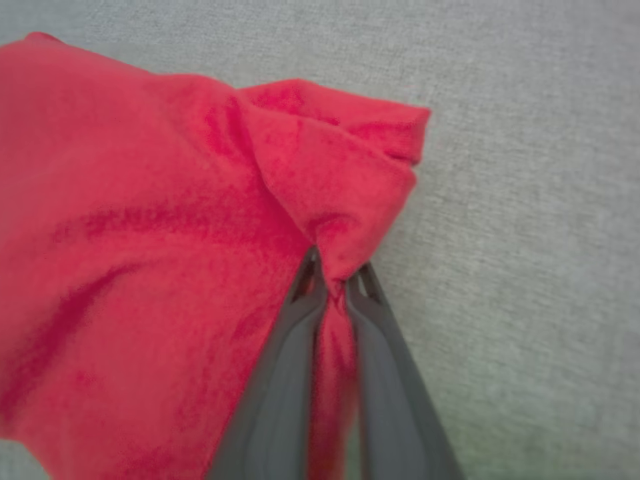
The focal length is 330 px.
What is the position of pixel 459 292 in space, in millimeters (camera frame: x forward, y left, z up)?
(105, -46, -17)

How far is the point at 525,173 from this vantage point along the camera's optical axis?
115 millimetres

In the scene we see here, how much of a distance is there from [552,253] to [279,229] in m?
0.092

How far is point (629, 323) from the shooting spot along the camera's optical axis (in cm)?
9.4

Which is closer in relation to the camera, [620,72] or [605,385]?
[605,385]

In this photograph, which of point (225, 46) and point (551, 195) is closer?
point (551, 195)

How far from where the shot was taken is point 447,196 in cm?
11.6

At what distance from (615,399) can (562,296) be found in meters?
0.032

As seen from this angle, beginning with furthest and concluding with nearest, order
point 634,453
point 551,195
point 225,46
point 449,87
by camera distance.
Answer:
1. point 225,46
2. point 449,87
3. point 551,195
4. point 634,453

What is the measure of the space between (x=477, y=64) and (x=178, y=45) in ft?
0.484

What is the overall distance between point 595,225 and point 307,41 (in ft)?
0.476

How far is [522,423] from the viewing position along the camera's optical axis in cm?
9.1

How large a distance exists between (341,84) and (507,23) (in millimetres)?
84

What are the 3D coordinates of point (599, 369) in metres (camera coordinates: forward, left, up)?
(0.091, -0.084, -0.039)

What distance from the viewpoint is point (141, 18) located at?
7.30 inches

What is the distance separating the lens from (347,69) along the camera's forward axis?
0.477ft

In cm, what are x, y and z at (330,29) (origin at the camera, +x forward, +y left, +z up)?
(15.7, -0.5, 10.3)

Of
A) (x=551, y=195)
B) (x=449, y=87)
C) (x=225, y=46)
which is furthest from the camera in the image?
(x=225, y=46)

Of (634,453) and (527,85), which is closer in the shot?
(634,453)

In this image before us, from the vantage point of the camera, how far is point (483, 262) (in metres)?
0.107

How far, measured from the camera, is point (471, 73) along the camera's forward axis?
13.5 centimetres

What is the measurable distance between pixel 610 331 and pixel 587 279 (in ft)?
0.056

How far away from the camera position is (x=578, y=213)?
0.350ft
